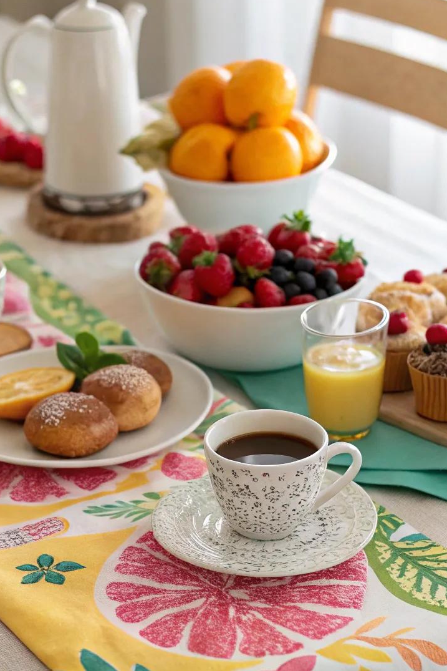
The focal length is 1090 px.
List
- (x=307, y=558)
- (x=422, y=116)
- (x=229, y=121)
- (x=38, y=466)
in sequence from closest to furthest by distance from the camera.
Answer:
(x=307, y=558)
(x=38, y=466)
(x=229, y=121)
(x=422, y=116)

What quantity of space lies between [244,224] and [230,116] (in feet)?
0.45

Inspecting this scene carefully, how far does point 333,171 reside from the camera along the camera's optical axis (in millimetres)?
1698

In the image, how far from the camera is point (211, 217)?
138 cm

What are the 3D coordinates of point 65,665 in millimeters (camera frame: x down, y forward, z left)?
(217, 706, 104)

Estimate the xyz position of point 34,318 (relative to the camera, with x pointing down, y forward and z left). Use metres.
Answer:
(-0.02, 1.24, 0.22)

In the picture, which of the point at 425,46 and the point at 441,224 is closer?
the point at 441,224

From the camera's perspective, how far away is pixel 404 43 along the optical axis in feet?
8.60

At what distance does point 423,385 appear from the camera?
3.31ft

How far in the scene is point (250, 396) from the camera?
1.10m

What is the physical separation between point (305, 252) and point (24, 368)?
312 millimetres

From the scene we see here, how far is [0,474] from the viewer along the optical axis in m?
0.94

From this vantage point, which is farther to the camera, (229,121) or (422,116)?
(422,116)

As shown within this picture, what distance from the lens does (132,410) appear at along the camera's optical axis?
0.97 metres

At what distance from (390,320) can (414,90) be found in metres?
0.87

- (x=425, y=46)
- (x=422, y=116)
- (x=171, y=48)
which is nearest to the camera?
(x=422, y=116)

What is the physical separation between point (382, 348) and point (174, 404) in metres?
0.20

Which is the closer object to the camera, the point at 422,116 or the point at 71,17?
the point at 71,17

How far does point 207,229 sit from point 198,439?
0.46 m

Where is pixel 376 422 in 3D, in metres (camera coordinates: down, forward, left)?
(0.08, 1.04, -0.15)

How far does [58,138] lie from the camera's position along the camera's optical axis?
1.45 m

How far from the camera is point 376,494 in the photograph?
36.6 inches

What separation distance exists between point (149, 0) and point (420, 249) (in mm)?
2498
